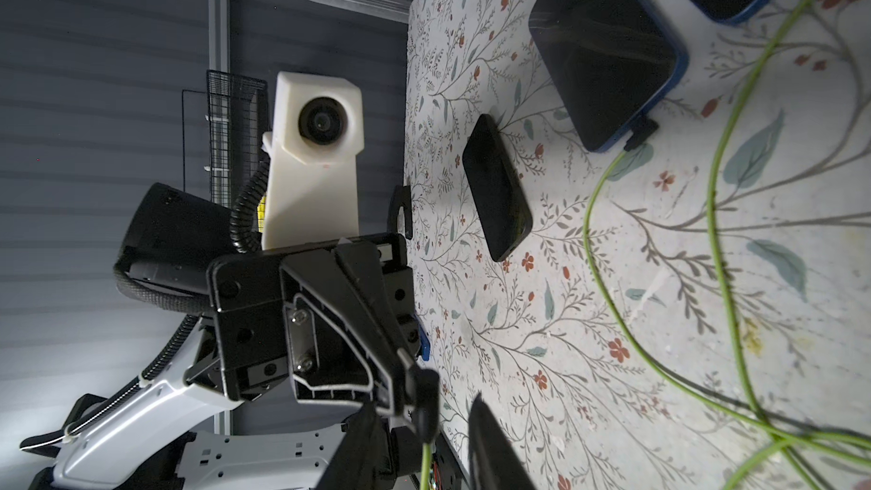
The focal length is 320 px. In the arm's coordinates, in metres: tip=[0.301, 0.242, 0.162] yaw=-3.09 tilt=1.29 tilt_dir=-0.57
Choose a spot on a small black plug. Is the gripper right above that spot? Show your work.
Small black plug: pixel (419, 393)
Spot straight below the gripper: (746, 377)
Error right in the picture ≈ 0.002 m
Error up in the picture ≈ 0.009 m (measured in the arm's xy plane; from this camera angle, the point appears below the landing spot)
Picture right, in the arm's axes = (cos(yaw), sin(yaw)) = (cos(-3.09), sin(-3.09)) = (-0.999, -0.052)
Picture up, in the arm's axes = (-sin(yaw), cos(yaw)) = (0.052, -0.999)
Move = error right · picture right + error up · picture up = 0.002 · (-0.999, -0.052) + 0.009 · (0.052, -0.999) = (-0.002, -0.009) m
Goal = tip + move = (0.301, 0.242) + (-0.002, -0.009) = (0.299, 0.233) m
Distance to move = √((-0.002)² + (-0.009)²) = 0.009 m
Lined up (within 0.02 m)? 0.009 < 0.02, so yes
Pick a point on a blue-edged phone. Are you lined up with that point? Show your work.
Blue-edged phone: pixel (607, 56)
Spot straight below the gripper: (746, 377)
Error right in the picture ≈ -0.050 m
Error up in the picture ≈ 0.177 m
Picture right, in the arm's axes = (cos(yaw), sin(yaw)) = (cos(-3.09), sin(-3.09)) = (-0.999, -0.052)
Picture up, in the arm's axes = (-sin(yaw), cos(yaw)) = (0.052, -0.999)
Move = error right · picture right + error up · picture up = -0.050 · (-0.999, -0.052) + 0.177 · (0.052, -0.999) = (0.059, -0.174) m
Goal = tip + move = (0.301, 0.242) + (0.059, -0.174) = (0.360, 0.068) m
Distance to move = √(0.059² + (-0.174)²) = 0.184 m
Lined up (within 0.02 m)? 0.184 ≥ 0.02, so no
